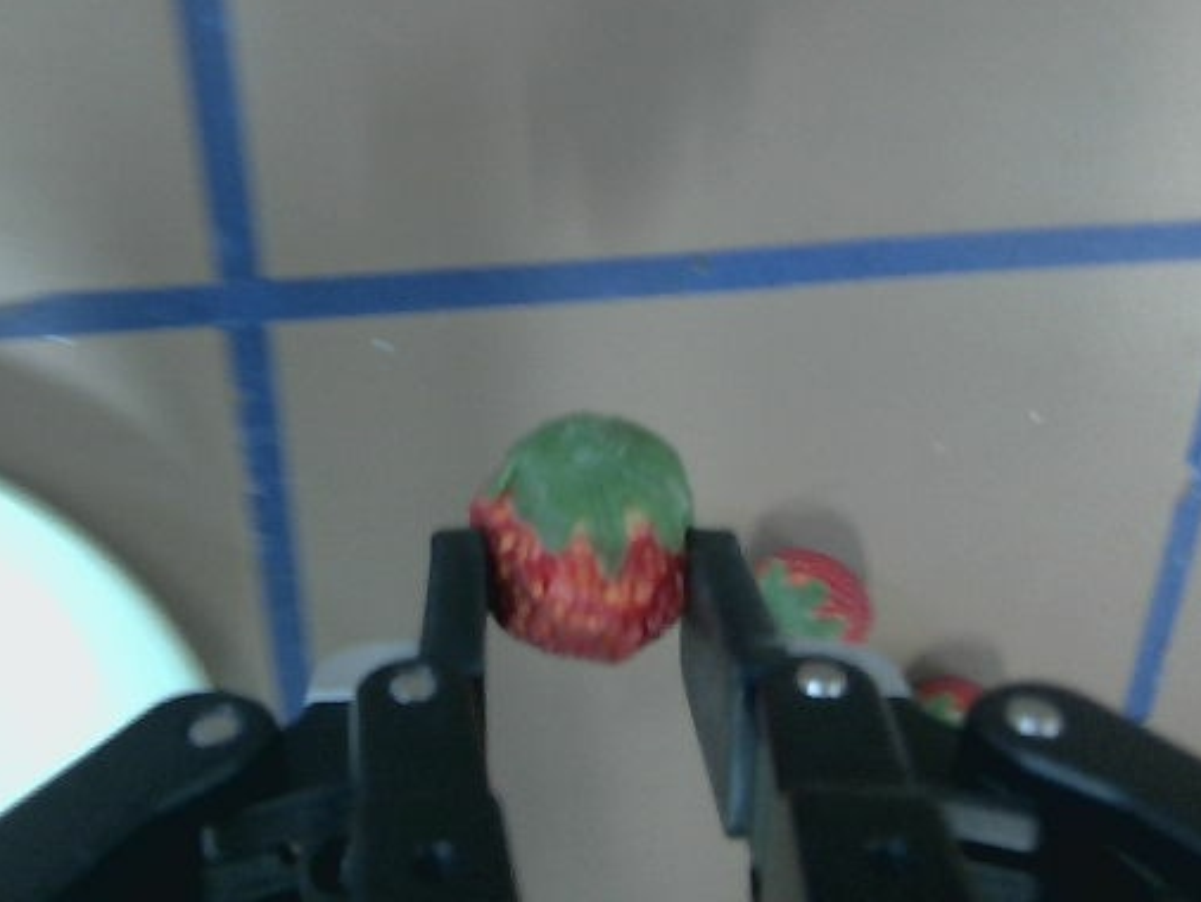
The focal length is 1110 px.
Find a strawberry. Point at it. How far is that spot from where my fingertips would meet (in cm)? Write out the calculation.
Where the fingertips would meet: at (587, 598), depth ≈ 15.9 cm
Strawberry: at (587, 511), depth ≈ 14.5 cm
Ahead = object depth - fingertip depth = 14.5 - 15.9 = -1.4 cm
Right of the fingertips ≈ -0.1 cm
Down from the fingertips ≈ -1.5 cm
Total distance = √(ahead² + right² + down²) = √((-1.4)² + (-0.1)² + (-1.5)²) = 2.1 cm
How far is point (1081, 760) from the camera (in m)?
0.10
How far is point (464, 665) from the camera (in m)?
0.12
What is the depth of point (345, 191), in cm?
22.9
